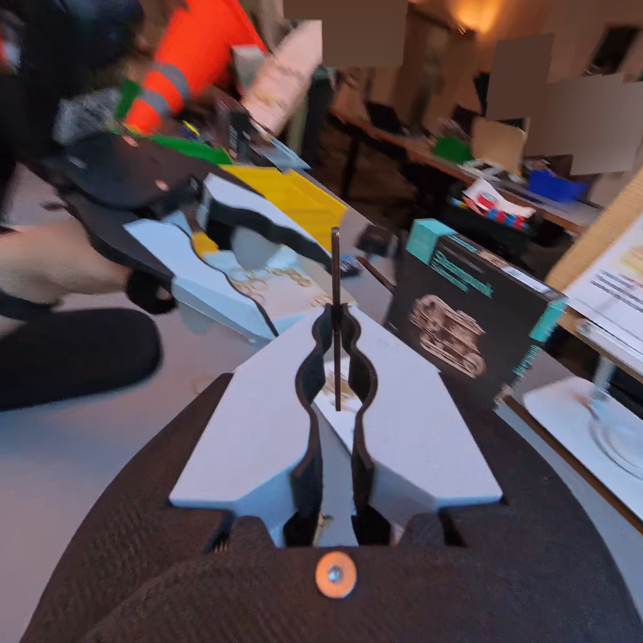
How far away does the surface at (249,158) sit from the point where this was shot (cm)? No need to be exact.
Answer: The camera is 120 centimetres from the surface at (249,158).
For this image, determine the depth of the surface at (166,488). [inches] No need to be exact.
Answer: Depth: 3 inches.
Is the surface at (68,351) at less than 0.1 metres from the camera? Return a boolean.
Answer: False
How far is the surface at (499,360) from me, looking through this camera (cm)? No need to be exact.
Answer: Roughly 36 centimetres from the viewpoint.
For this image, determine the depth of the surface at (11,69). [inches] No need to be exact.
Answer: Depth: 7 inches.
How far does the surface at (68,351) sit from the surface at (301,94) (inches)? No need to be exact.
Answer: My estimate is 42 inches.
